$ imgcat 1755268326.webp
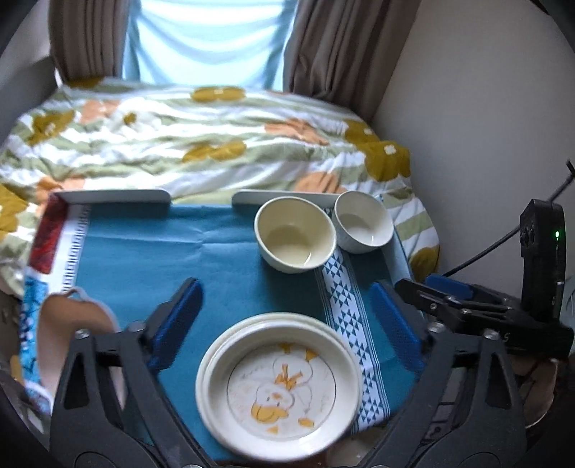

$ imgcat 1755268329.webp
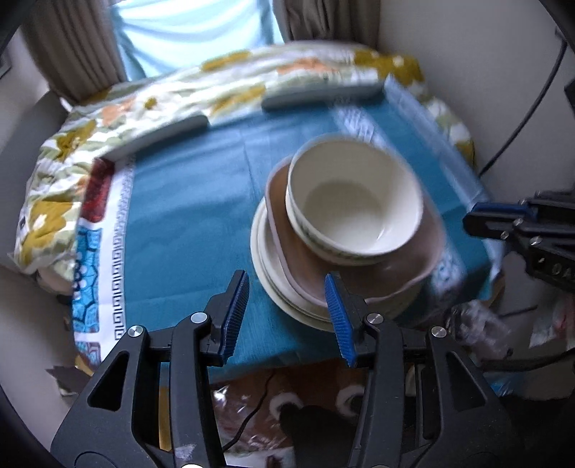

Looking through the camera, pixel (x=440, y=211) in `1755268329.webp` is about 27.2 cm away.
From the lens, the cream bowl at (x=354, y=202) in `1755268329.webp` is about 21.3 cm away.
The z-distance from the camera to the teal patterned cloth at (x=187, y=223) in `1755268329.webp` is 30.1 cm.
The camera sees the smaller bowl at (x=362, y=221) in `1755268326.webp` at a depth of 41.2 cm.
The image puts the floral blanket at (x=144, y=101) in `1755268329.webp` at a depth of 79.1 cm.
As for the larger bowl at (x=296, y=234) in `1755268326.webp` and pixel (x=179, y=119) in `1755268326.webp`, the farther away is pixel (x=179, y=119) in `1755268326.webp`.
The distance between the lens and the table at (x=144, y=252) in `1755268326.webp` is 29.3 cm.
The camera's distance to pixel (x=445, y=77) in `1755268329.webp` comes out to 70.4 cm.
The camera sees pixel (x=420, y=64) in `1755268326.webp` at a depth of 84.3 cm.
